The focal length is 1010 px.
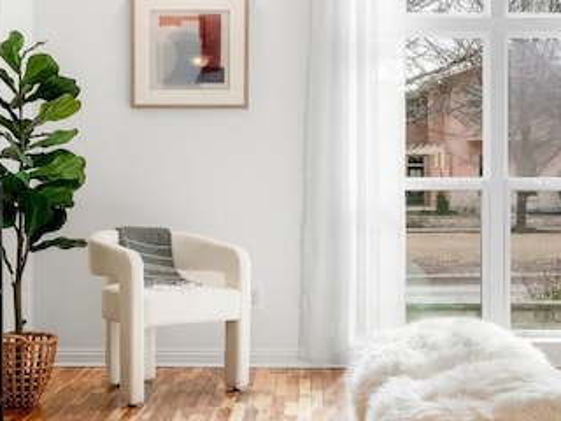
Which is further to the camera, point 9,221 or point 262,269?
point 262,269

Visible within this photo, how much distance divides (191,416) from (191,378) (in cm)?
82

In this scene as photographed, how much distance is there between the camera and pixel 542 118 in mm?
5390

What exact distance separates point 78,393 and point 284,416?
1.06 metres

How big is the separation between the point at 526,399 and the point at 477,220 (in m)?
2.68

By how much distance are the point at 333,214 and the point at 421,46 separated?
3.43 ft

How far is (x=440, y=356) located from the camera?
137 inches

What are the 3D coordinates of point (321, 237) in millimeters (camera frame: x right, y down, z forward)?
(215, 141, 5230)

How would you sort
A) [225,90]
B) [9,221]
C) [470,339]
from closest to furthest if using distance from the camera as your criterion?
1. [470,339]
2. [9,221]
3. [225,90]

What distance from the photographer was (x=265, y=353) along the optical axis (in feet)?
17.5

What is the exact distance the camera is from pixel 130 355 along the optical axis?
433 cm

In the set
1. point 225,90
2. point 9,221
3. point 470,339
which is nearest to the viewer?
point 470,339

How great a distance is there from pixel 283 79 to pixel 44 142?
1.39m

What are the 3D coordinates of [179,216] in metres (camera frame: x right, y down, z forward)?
(-0.53, 0.03, 5.35)

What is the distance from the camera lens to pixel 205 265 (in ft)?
16.0

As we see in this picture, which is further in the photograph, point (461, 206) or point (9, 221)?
point (461, 206)

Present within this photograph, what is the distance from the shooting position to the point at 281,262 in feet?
17.5

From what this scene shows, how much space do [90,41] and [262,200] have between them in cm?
124

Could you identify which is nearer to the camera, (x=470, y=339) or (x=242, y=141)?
(x=470, y=339)

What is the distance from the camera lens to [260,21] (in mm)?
5309

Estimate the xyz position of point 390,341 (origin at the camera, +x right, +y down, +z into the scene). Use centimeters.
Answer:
(41, 48, 373)

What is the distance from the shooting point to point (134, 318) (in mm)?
4323

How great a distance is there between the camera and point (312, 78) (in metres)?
5.24
